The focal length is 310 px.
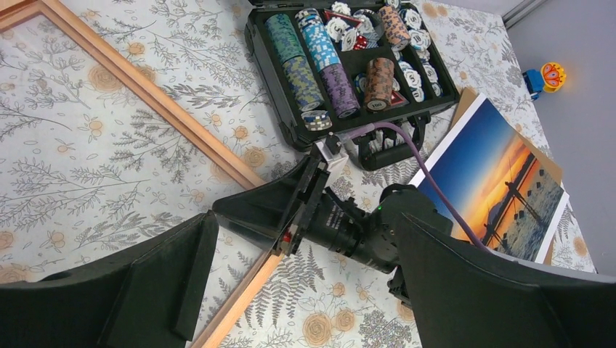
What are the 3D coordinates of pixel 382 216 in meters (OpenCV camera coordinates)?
(0.063, 0.033, 0.268)

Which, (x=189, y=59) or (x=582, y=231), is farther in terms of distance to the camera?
(x=582, y=231)

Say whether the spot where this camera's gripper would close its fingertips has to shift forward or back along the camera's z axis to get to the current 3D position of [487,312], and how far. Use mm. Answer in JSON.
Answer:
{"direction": "back", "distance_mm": 77}

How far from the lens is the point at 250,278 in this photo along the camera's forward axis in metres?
0.379

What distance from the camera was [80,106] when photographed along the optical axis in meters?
0.362

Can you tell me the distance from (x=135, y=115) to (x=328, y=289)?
0.331m

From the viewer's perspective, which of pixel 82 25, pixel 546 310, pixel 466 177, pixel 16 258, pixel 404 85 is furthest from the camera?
pixel 466 177

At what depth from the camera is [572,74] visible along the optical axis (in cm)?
71.6

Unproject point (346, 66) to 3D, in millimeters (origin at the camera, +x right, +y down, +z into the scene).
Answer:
(55, -167, 469)

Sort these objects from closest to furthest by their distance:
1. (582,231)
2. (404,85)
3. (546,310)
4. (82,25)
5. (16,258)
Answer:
(546,310) < (16,258) < (82,25) < (404,85) < (582,231)

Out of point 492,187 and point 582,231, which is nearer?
point 492,187

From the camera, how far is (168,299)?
0.099 m

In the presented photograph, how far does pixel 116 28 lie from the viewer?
1.328 ft

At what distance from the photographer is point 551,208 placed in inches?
25.08

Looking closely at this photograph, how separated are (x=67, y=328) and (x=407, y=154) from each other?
1.643 ft

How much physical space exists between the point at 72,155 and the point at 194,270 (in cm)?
32.2

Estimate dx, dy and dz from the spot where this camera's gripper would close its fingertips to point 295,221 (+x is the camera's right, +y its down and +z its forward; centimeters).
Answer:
(-1.2, 2.6, 16.9)

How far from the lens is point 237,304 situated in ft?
1.165

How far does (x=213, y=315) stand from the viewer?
1.165ft

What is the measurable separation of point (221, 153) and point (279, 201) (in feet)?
0.370

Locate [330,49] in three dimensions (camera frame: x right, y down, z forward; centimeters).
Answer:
(3.0, -18.2, 44.2)

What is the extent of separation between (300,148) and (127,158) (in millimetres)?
211

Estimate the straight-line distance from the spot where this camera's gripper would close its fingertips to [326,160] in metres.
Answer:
0.223

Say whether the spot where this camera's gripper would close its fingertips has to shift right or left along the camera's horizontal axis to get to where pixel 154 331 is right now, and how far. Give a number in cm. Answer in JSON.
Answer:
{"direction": "left", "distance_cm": 4.3}

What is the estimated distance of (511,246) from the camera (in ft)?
1.849

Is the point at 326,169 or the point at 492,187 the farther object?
the point at 492,187

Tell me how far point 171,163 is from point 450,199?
0.443 meters
